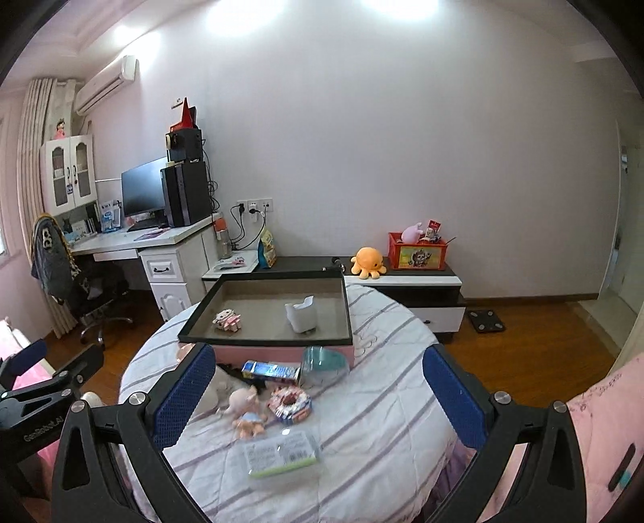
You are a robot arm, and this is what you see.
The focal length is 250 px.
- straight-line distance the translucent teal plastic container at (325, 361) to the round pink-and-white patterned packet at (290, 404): 77 mm
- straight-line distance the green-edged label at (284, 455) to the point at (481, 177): 1752 mm
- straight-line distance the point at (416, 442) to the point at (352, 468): 82 mm
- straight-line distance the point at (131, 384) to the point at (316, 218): 1372 mm
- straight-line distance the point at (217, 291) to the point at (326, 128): 1221 mm
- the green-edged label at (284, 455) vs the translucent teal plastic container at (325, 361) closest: the green-edged label
